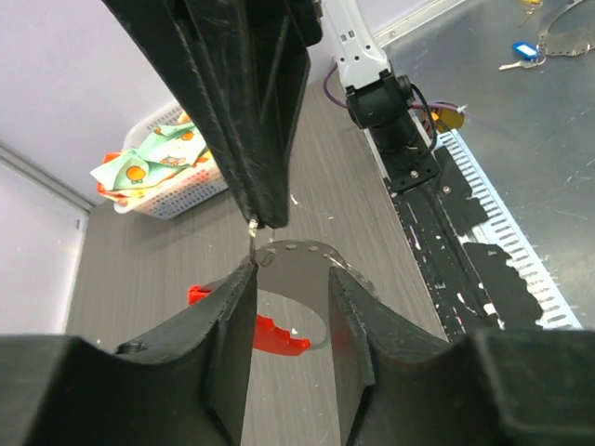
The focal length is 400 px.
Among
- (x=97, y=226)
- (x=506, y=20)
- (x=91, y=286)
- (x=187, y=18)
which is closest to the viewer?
(x=187, y=18)

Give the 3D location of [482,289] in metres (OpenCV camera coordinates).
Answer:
(0.218, 0.078, 0.469)

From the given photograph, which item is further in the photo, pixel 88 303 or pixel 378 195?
pixel 88 303

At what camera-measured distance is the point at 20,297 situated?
0.800 m

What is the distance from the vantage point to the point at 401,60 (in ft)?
2.441

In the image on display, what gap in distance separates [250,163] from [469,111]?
57.0 centimetres

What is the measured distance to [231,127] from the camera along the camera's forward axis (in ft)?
0.428

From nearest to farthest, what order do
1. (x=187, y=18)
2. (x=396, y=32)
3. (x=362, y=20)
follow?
(x=187, y=18) < (x=362, y=20) < (x=396, y=32)

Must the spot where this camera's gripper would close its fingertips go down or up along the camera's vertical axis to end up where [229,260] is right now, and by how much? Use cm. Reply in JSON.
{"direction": "down", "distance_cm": 4.6}

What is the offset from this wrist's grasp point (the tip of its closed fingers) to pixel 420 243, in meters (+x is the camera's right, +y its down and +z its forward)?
(0.168, 0.009, 0.389)

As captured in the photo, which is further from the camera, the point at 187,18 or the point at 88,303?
the point at 88,303

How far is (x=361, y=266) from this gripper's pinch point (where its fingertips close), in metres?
0.428

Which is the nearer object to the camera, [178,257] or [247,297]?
[247,297]

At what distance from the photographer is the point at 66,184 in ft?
3.252

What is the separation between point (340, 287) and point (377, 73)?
0.458 meters

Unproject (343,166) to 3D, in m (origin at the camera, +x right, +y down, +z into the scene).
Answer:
(0.078, -0.095, 0.680)

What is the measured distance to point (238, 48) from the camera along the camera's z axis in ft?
0.394

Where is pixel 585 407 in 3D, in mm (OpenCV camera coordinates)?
(22, 14, 31)

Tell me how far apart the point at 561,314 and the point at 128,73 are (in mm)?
836

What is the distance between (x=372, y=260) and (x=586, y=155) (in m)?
0.294

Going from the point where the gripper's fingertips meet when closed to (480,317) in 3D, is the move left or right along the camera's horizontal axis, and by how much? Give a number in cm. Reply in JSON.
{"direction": "right", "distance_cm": 21.1}

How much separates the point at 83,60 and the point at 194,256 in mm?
442

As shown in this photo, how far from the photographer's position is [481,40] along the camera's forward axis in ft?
2.213

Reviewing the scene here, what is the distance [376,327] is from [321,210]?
22.37 inches

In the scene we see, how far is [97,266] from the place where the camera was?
2.898 feet

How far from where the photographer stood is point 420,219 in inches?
21.94

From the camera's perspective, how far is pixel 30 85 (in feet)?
2.603
